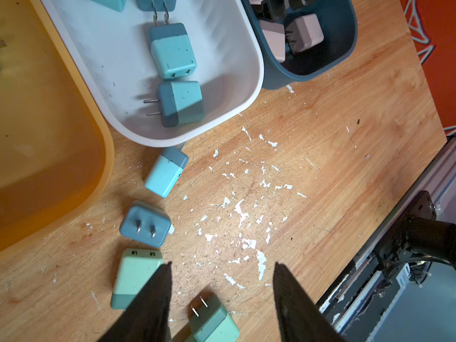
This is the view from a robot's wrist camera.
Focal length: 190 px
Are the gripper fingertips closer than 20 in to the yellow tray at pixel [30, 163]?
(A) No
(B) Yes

B

